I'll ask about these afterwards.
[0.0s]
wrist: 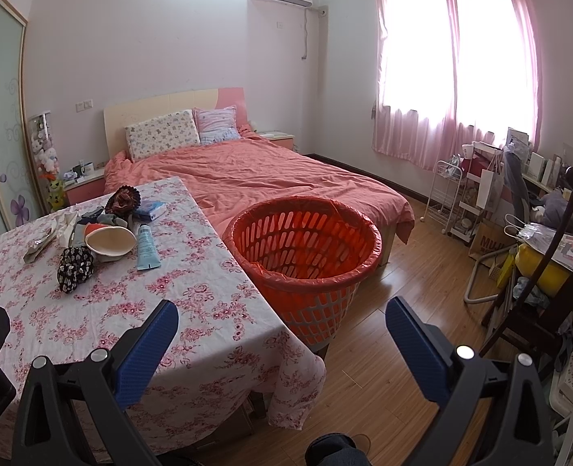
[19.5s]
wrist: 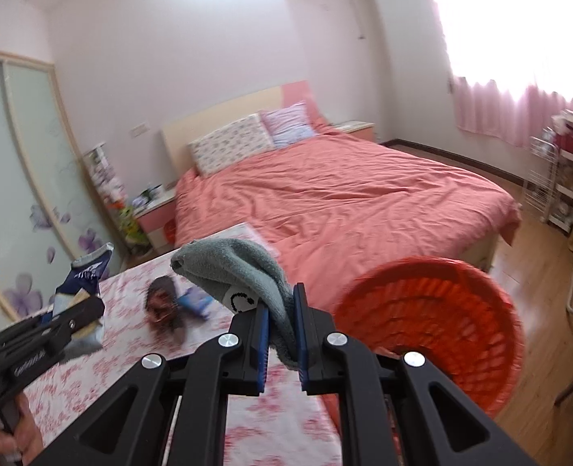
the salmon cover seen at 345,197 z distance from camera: 3.6 ft.
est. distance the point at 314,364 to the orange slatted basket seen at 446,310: 1.2 ft.
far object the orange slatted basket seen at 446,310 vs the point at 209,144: The point at 209,144.
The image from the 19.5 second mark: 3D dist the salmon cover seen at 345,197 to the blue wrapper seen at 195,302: 2.9 ft.
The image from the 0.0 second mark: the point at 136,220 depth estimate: 1.5 ft.
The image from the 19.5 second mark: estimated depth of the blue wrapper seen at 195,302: 1.1 ft.
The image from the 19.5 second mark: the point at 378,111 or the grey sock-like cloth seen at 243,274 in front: The grey sock-like cloth seen at 243,274.
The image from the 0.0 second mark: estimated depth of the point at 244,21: 6.6 ft.
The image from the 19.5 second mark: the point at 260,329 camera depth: 0.3 ft.
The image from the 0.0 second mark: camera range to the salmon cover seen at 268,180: 4.4 ft.
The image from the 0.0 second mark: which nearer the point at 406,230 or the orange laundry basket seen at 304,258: The orange laundry basket seen at 304,258.
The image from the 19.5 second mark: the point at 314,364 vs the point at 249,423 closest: The point at 314,364.
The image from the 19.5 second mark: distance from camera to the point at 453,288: 1.0 ft.
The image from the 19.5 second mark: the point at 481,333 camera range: 0.9 ft.
